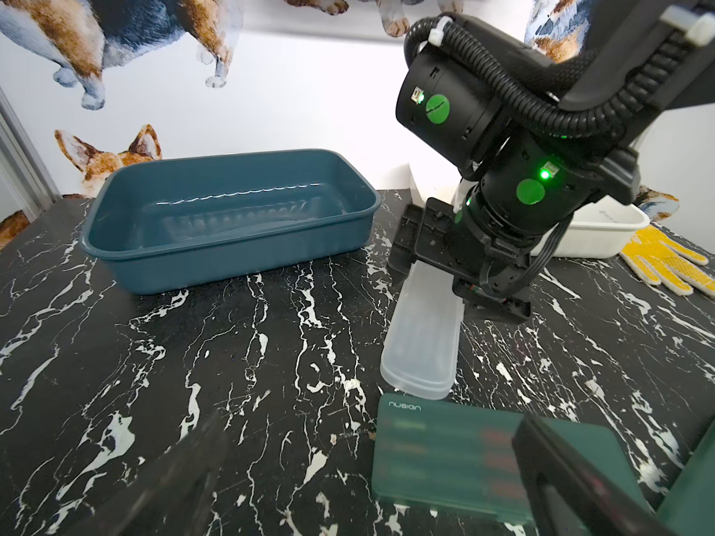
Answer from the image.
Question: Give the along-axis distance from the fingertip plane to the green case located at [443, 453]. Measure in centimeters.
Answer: 8.2 cm.

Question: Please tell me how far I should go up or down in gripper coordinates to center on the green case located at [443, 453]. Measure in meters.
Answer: 0.142 m down.

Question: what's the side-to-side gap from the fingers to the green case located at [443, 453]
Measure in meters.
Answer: 0.054 m to the right.

